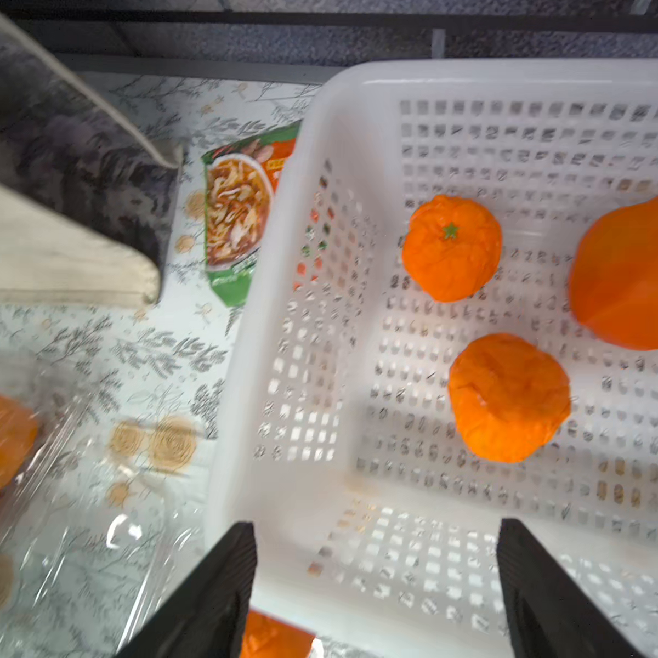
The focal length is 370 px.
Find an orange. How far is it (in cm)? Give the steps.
Position in the image: (510, 387)
Opposite edges: (467, 446), (540, 350)
Size in the image = √((540 − 467)² + (446 − 350)²) = 121 px
Real size ≈ 6.4 cm
Depth = focal length × real size / size in the image = 370 × 6.4 / 121 = 19.6 cm
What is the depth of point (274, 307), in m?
0.19
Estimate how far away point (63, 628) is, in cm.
26.9
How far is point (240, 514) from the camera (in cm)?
16.8
